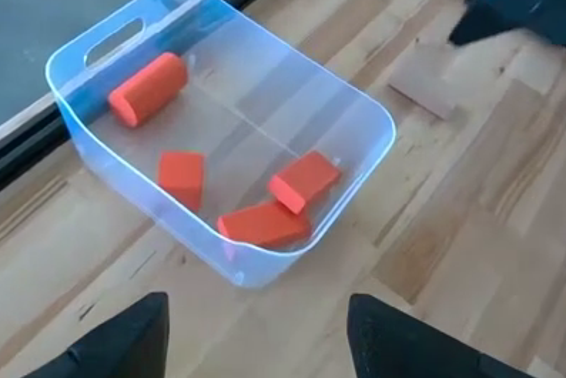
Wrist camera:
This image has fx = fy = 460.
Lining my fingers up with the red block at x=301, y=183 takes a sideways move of 0.04 m right.
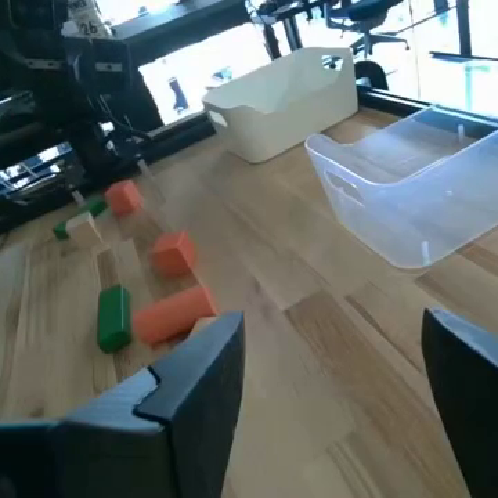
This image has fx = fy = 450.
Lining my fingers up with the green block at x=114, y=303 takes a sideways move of 0.17 m left.
